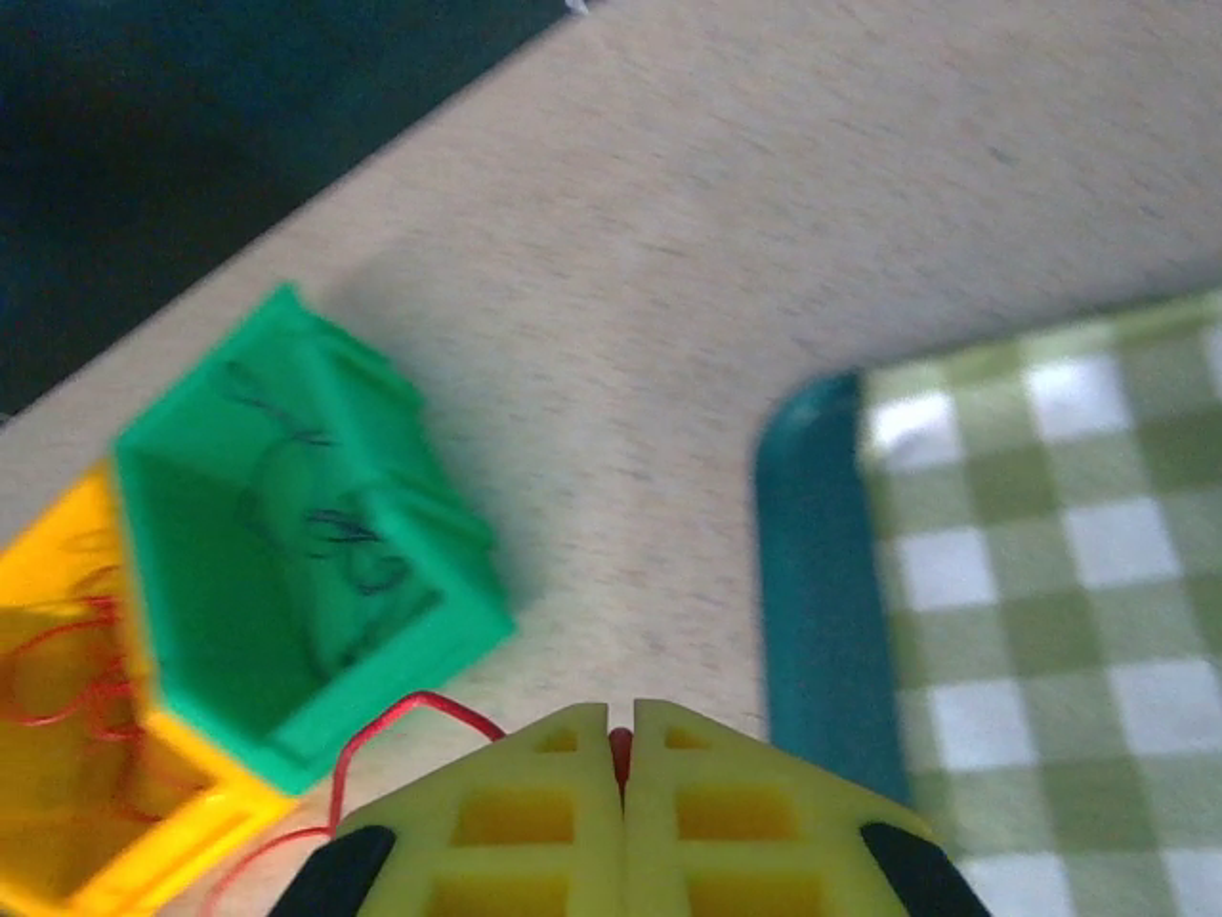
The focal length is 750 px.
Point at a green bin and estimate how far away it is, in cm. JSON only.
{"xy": [287, 554], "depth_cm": 37.6}
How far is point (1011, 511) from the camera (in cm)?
23.9
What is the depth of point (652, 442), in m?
0.314
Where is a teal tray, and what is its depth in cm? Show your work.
Position in the image: (802, 554)
Edge pixels: (761, 601), (878, 588)
Span in the image = √((878 - 761)² + (601 - 588)²) = 118 px
Real span ≈ 4.0 cm
Distance from the camera = focal length · real span / span in the image = 750 · 4.0 / 118 = 25.4 cm
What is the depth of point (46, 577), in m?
0.373
